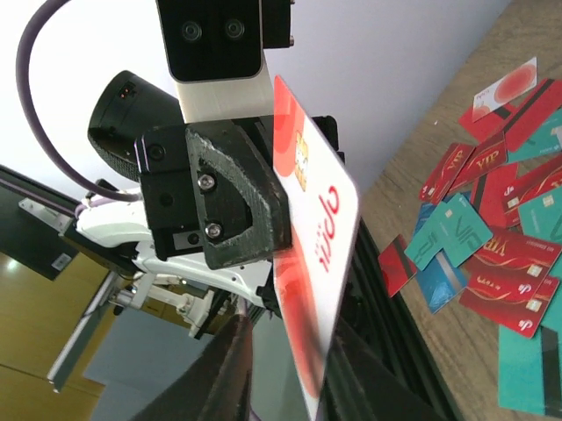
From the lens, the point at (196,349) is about 3633 millimeters away.
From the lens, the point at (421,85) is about 647 millimeters away.
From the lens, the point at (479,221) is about 377 millimeters away.
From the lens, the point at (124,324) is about 3723 millimeters away.
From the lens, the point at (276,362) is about 675 millimeters away.
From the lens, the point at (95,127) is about 215 millimeters away.
